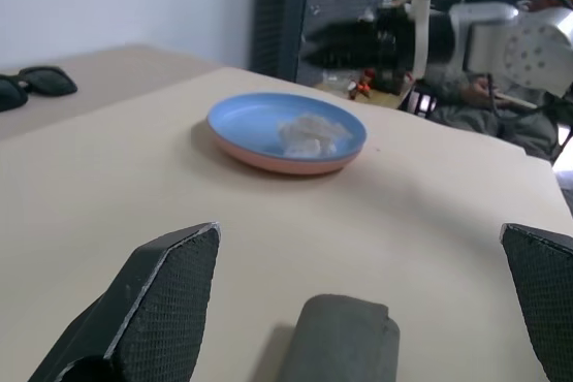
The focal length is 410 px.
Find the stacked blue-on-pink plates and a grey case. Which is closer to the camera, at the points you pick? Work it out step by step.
Stacked blue-on-pink plates: at (242, 126), depth ≈ 52.3 cm
Grey case: at (328, 380), depth ≈ 20.4 cm
Comparison: 20.4 < 52.3
Closer: grey case
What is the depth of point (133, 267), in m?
0.073
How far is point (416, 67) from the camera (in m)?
0.370
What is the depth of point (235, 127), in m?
0.516
